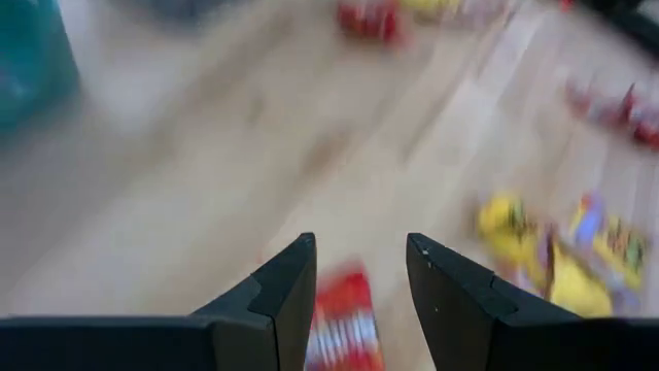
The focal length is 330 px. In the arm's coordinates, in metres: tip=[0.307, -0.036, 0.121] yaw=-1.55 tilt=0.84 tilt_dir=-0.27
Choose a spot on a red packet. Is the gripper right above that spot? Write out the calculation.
Red packet: pixel (345, 321)
Where the gripper would land: (288, 299)
Gap right in the picture ≈ 0.034 m
Gap up in the picture ≈ -0.015 m
Picture right, in the arm's axes = (cos(yaw), sin(yaw)) = (cos(-1.55), sin(-1.55)) = (0.021, -1.000)
Picture up, in the arm's axes = (-sin(yaw), cos(yaw)) = (1.000, 0.021)
Move = gap right × picture right + gap up × picture up = 0.034 × (0.021, -1.000) + (-0.015) × (1.000, 0.021) = (-0.014, -0.034) m
New position = tip + move = (0.307, -0.036) + (-0.014, -0.034) = (0.293, -0.070) m
Length of the move = √((-0.014)² + (-0.034)²) = 0.037 m
Lined up (within 0.02 m)? 0.037 ≥ 0.02, so no
